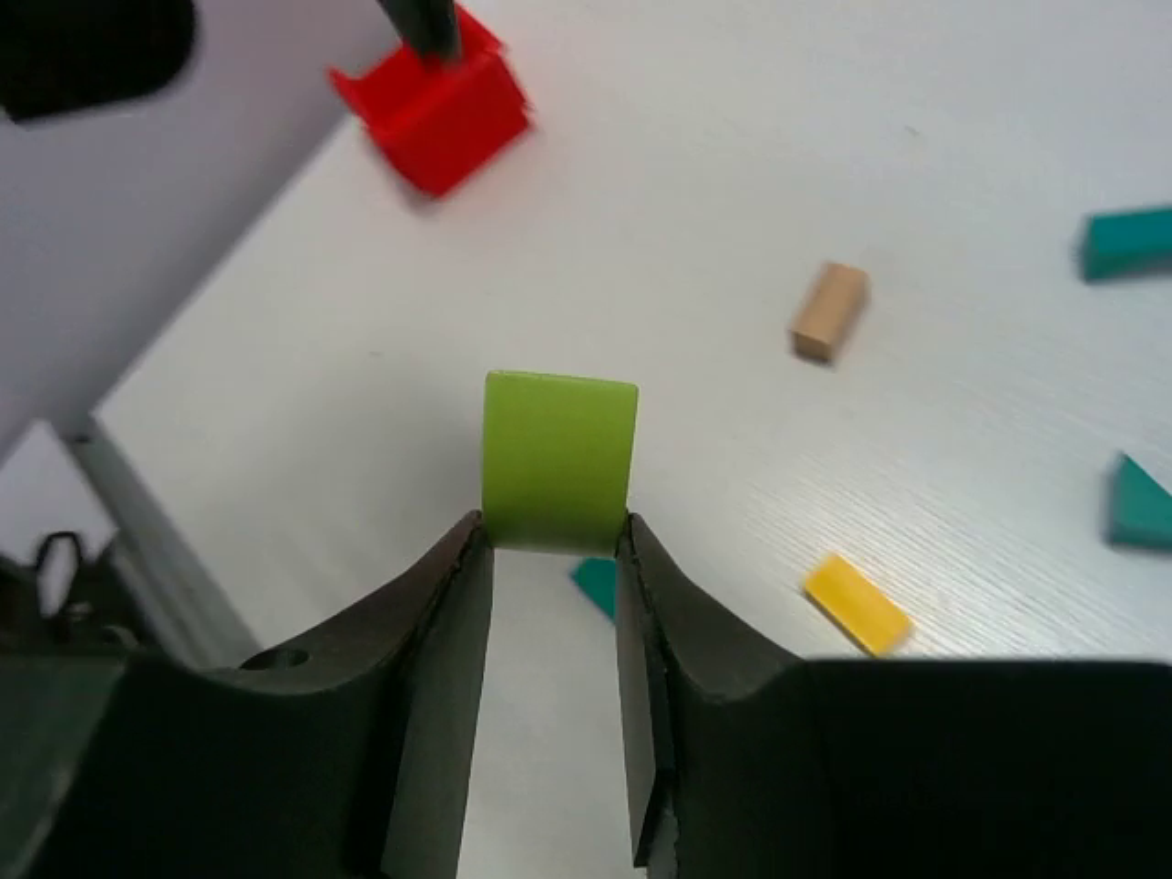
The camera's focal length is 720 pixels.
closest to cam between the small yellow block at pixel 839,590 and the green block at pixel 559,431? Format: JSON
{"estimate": "green block"}
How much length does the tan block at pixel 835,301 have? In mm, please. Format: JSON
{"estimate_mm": 56}
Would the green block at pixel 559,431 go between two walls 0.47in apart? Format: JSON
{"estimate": false}
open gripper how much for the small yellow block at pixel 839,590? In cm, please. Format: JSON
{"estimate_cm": 2.5}
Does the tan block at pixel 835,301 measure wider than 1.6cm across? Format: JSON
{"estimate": true}
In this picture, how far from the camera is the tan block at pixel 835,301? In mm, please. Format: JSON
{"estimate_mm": 403}
